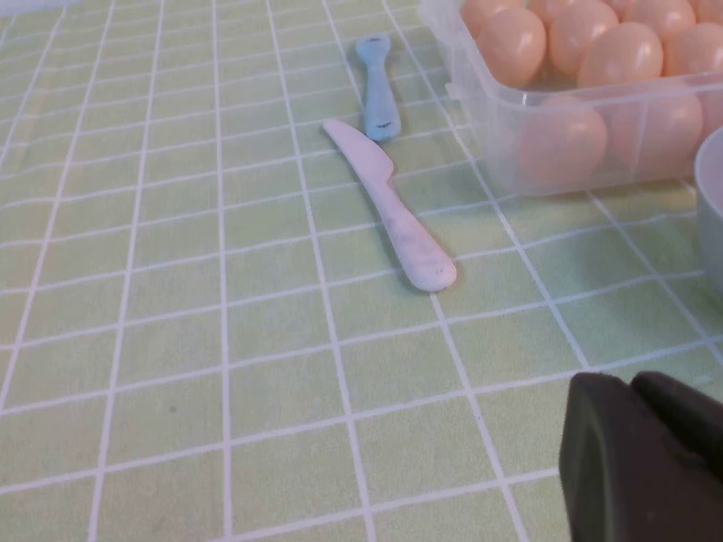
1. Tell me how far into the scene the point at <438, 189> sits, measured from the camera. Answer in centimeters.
37cm
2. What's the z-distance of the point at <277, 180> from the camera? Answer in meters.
0.40m
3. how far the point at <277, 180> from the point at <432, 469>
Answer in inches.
8in
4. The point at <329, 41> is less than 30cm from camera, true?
no
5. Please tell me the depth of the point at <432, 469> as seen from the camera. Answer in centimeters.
25cm
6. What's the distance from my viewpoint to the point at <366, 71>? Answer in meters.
0.49m
